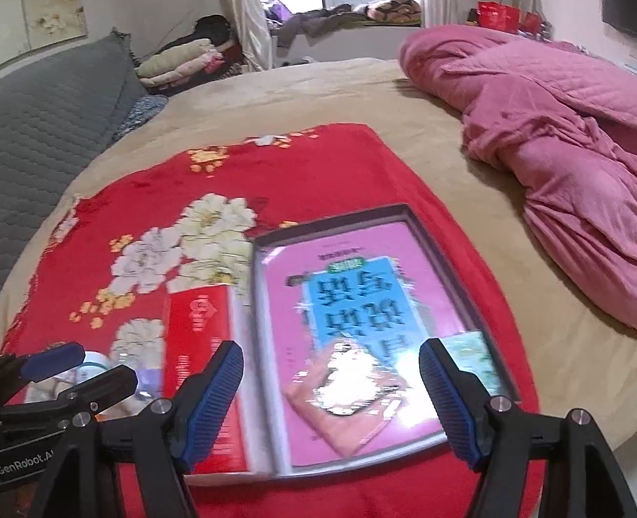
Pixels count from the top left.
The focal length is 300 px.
Can you see a pink face mask pack? True or false?
Answer: true
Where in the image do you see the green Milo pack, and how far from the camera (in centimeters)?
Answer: green Milo pack not found
What's the distance from my viewpoint to point x=187, y=47 (centimeters)? Just the number.
Answer: 141.3
Where along the depth axis is the red box at x=199, y=349, counting from the camera (centimeters)? Just the number.
Answer: 23.2
Please tell me the depth of point x=464, y=216 as seen from the camera. (Unit: centimeters) Just the number.
Answer: 43.4
